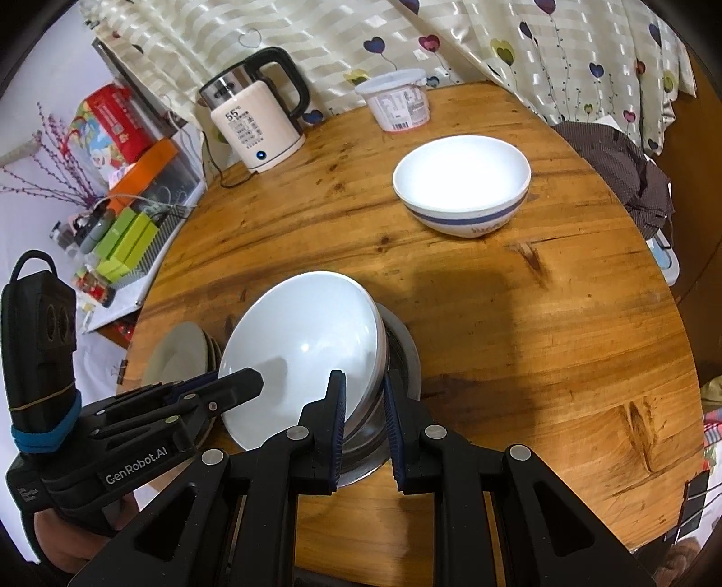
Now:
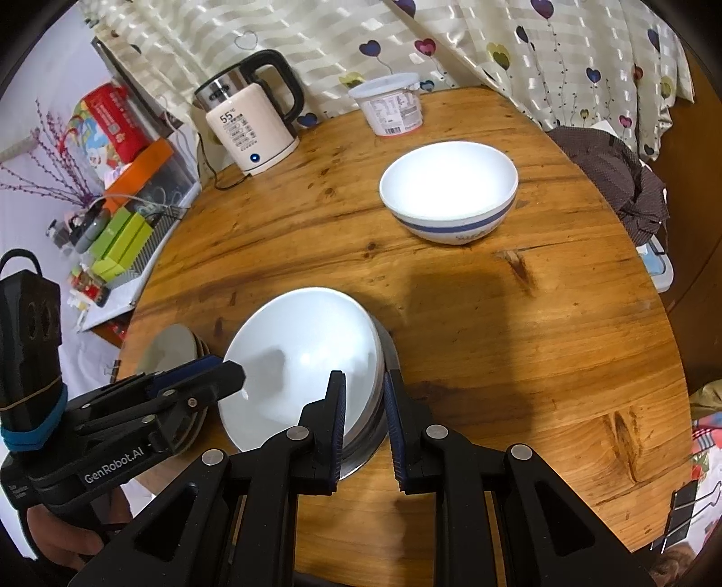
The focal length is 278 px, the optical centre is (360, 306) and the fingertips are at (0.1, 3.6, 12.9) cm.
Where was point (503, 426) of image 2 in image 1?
[521, 419]
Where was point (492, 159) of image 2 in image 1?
[504, 152]
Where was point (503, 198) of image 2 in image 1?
[517, 190]
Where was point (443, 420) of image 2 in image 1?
[461, 413]
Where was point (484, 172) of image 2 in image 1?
[496, 164]
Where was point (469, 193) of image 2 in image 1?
[483, 186]
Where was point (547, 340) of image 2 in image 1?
[562, 332]
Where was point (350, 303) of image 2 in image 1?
[356, 289]
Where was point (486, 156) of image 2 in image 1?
[498, 149]
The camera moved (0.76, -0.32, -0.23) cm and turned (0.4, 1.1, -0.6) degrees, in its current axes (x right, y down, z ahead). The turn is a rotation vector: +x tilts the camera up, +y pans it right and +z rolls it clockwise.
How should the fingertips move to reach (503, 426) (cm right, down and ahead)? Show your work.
In image 1: (521, 419)
Lens distortion: too large to triangulate
Estimated depth ≈ 14.5 cm
Right of the camera ≈ 8.9 cm
Down from the camera ≈ 7.5 cm
Offset = (right, down, depth) − fingertips = (8.9, 7.5, 14.5) − (0.1, 3.6, 12.9) = (8.8, 3.9, 1.6) cm
Is that point where the fingertips would close? no
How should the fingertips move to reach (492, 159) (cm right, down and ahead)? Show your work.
In image 1: (504, 152)
Lens distortion: too large to triangulate
Estimated depth ≈ 19.1 cm
Right of the camera ≈ 11.2 cm
Down from the camera ≈ -12.4 cm
Offset = (right, down, depth) − fingertips = (11.2, -12.4, 19.1) − (0.1, 3.6, 12.9) = (11.1, -16.0, 6.2) cm
Is that point where the fingertips would close? no
